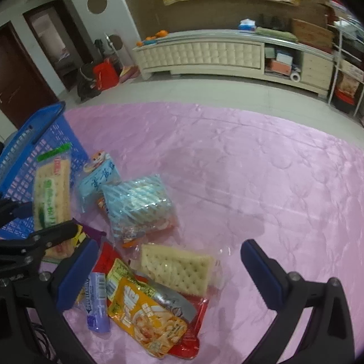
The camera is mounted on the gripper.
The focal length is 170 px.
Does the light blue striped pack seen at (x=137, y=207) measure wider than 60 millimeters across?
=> yep
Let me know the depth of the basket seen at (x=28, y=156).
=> 181 millimeters
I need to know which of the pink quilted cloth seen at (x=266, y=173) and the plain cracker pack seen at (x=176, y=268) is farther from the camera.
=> the pink quilted cloth
